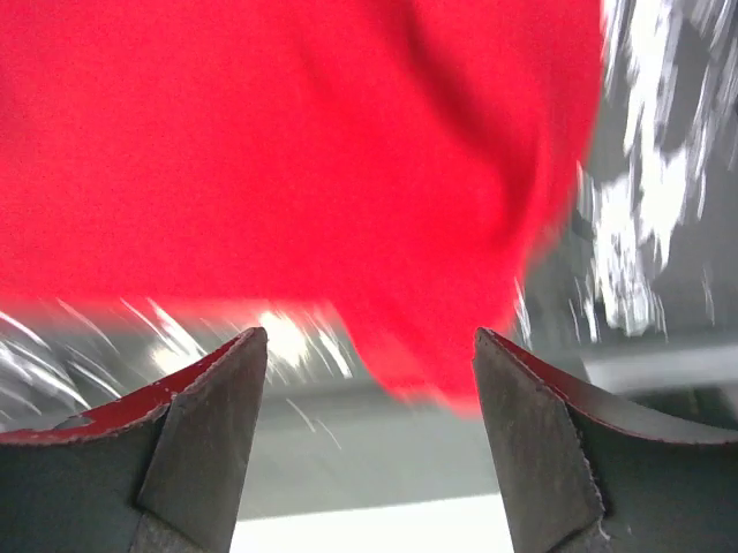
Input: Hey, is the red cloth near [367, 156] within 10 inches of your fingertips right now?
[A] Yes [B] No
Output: A
